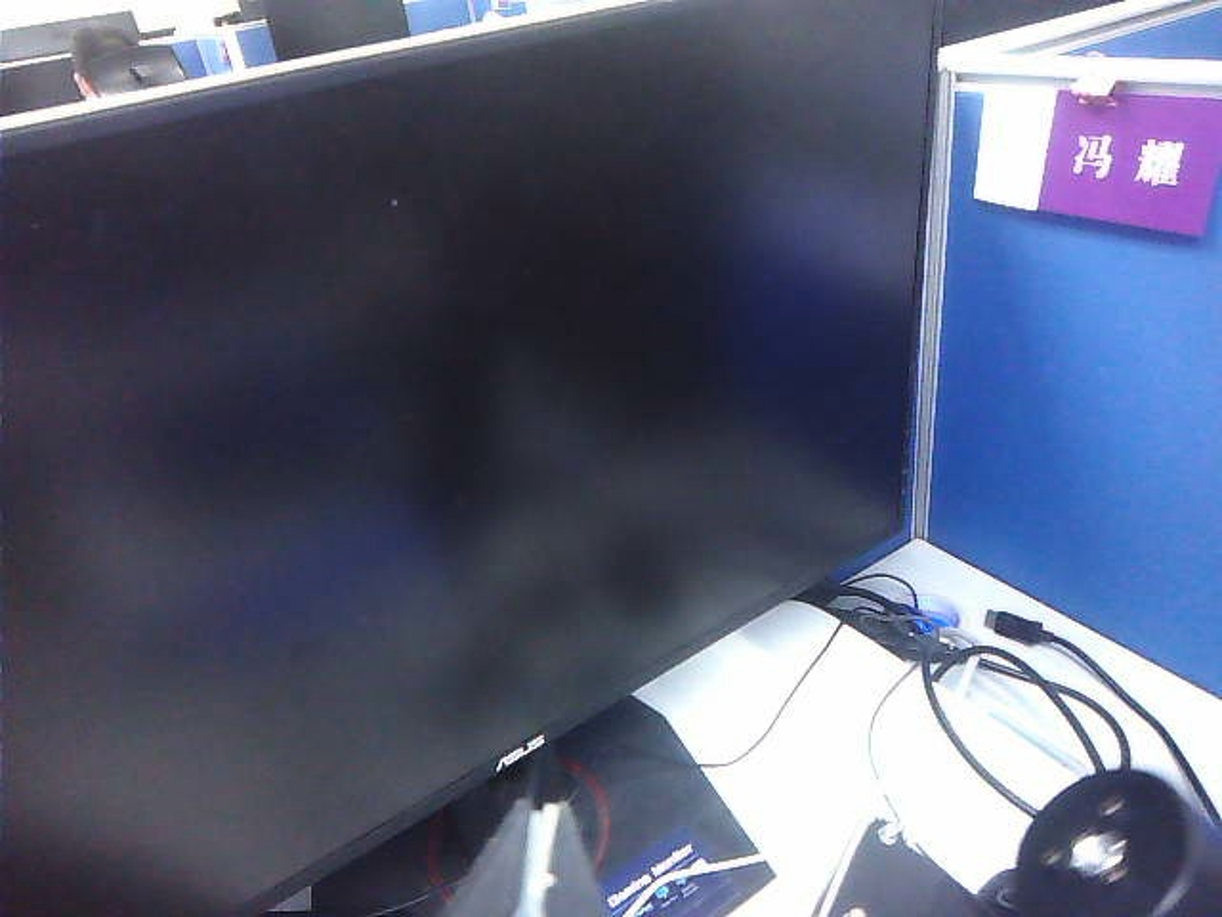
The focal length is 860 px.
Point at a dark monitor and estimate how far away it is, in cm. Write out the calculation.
Position in the image: (308, 37)
Edge pixels: (272, 30), (407, 30)
Size in the image = 407 − 272 = 135 px
True size ≈ 44.2 cm
Distance = focal length × true size / size in the image = 860 × 44.2 / 135 = 281.6 cm
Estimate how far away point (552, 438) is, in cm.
41.0
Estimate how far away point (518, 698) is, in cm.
46.6
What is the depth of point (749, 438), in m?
0.489
